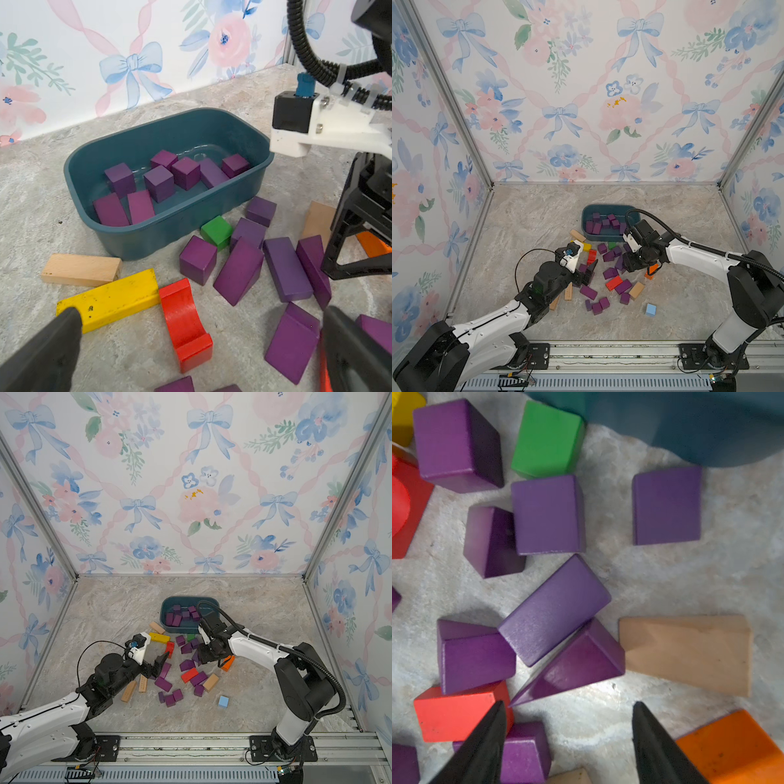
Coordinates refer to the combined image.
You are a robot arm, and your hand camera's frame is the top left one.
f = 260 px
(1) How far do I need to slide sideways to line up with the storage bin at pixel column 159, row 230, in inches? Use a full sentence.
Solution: Laterally, the storage bin at pixel column 159, row 230 lies away from the gripper tips by 1.7 in to the left.
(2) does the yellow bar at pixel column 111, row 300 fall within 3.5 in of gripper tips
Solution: No
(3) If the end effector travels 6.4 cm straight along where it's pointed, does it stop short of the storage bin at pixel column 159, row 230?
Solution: Yes
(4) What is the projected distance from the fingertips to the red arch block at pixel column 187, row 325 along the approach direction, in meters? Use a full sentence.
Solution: The axial distance from the jaws to the red arch block at pixel column 187, row 325 is 0.076 m.
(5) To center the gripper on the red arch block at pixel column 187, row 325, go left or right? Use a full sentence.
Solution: Relative to the gripper, the red arch block at pixel column 187, row 325 is on the left.
